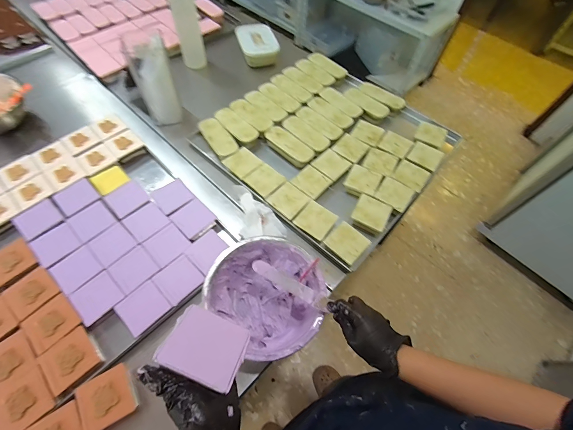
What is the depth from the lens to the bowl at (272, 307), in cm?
59.1
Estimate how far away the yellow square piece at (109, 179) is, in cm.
75.2
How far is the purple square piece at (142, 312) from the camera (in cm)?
59.5
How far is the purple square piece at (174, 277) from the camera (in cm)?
61.9
